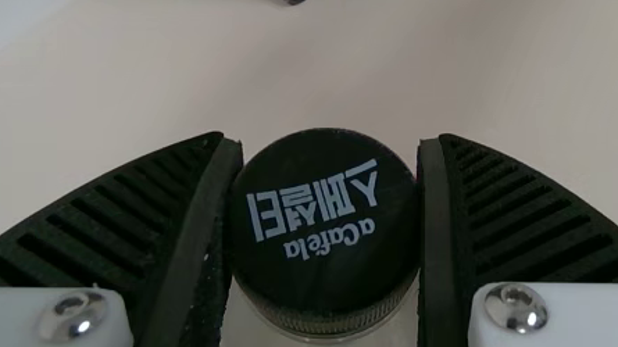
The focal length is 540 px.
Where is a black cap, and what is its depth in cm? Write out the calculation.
Location: (322, 215)
Endpoints: (324, 129), (324, 333)
Size in the image = 333 - 129 = 204 px
Actual size ≈ 4.0 cm
Depth = focal length * actual size / size in the image = 540 * 4.0 / 204 = 10.6 cm
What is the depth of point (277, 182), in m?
0.108
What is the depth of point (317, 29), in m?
0.385
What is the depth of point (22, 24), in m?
0.378
